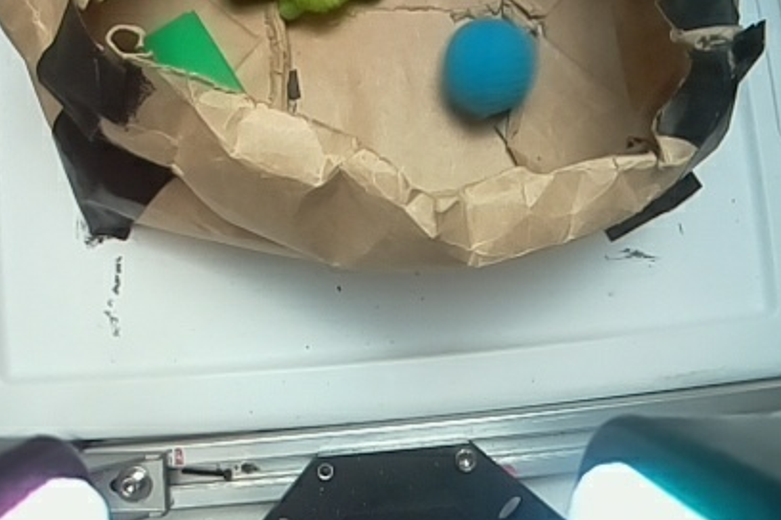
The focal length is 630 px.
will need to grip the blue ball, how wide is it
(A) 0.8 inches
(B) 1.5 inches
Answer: B
